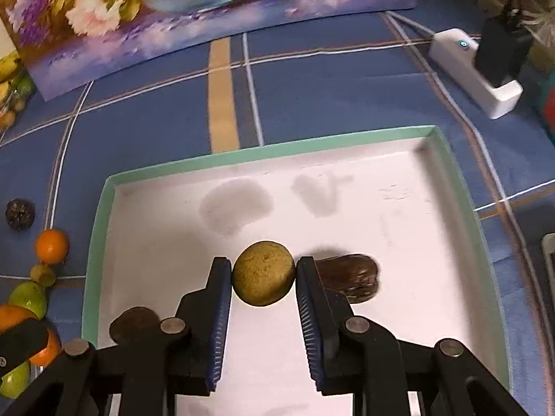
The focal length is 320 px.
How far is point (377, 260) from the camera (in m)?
0.211
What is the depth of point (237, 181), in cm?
26.6
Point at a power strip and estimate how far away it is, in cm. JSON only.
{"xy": [454, 49], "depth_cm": 27.2}
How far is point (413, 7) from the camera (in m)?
0.361
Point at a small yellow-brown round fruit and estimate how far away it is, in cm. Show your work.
Position in the image: (262, 269)
Edge pixels: (235, 292), (291, 255)
Apparent size = sqrt((291 - 235)**2 + (292 - 255)**2) = 67 px
Actual size ~ 2.5 cm
Depth = focal length * actual size / apparent size = 320 * 2.5 / 67 = 11.9 cm
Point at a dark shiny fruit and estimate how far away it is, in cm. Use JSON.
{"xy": [348, 273], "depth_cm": 18.4}
